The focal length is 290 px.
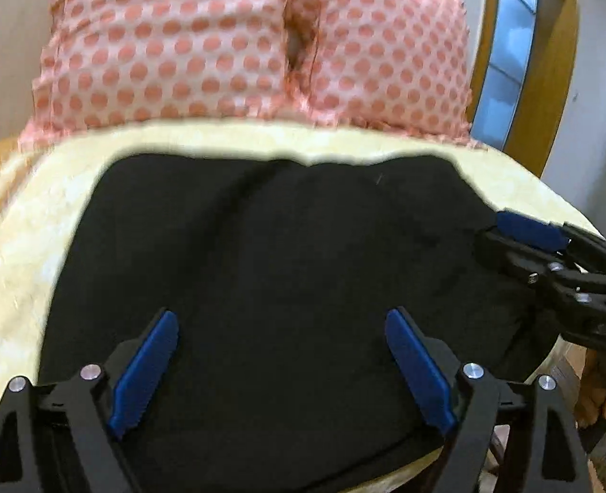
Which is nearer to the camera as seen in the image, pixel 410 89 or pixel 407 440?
pixel 407 440

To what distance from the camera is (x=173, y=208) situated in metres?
0.167

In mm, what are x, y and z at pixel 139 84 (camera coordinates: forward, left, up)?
(341, 244, 244)

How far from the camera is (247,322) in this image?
0.129 metres

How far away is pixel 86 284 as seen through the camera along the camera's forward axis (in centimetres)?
12.1

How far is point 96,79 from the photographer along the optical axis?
308 mm

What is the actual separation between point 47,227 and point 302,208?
0.211 metres

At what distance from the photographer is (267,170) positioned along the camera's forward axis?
209 millimetres

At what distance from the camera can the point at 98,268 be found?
0.129 metres

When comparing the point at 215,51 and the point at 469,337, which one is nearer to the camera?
the point at 469,337

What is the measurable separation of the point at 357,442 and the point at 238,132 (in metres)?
0.385

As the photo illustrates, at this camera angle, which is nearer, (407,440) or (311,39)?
(407,440)

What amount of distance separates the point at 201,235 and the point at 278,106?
0.355 meters

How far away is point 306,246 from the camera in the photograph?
0.543 feet

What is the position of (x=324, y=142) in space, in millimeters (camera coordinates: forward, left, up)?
(391, -32, 144)

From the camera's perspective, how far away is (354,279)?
0.514 ft

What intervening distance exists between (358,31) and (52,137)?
1.836 feet

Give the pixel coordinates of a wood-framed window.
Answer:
[508, 66]
